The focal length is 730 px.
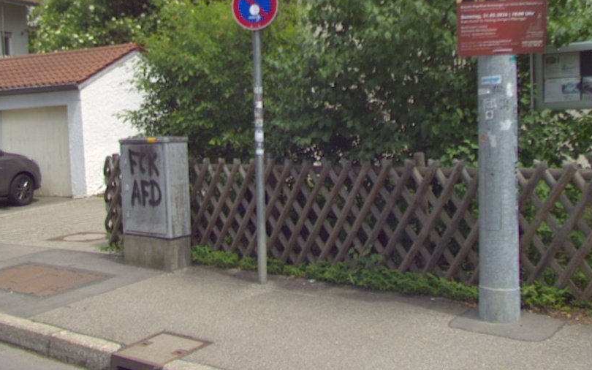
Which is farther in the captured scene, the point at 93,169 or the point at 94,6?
the point at 94,6

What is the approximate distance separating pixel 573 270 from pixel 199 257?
356 cm

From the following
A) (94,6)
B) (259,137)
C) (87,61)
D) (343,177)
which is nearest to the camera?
(343,177)

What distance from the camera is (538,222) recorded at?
534cm

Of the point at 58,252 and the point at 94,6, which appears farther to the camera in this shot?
the point at 94,6

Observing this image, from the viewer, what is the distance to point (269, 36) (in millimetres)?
7905

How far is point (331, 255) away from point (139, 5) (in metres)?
18.3

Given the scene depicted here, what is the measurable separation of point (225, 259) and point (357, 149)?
1.72m

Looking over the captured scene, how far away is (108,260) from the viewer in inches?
315

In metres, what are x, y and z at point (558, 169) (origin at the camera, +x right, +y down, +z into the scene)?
(1.81, -0.11, 5.27)

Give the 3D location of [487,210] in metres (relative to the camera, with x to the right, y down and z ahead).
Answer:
(1.44, 0.18, 5.68)

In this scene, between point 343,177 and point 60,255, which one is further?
point 60,255

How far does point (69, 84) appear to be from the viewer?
51.4 ft

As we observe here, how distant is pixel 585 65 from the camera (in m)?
6.31

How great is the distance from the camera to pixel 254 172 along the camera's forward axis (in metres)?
6.91

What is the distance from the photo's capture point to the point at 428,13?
220 inches

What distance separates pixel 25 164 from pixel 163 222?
9527mm

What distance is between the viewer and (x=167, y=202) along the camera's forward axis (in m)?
7.11

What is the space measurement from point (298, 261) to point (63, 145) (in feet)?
36.8

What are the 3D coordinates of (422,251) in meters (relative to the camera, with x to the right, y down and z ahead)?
(1.07, 0.54, 6.36)

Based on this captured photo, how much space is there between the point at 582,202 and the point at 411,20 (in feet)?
6.02

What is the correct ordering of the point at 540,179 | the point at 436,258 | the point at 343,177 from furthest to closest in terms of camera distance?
the point at 343,177 > the point at 436,258 > the point at 540,179

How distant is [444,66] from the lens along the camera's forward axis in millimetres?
6376
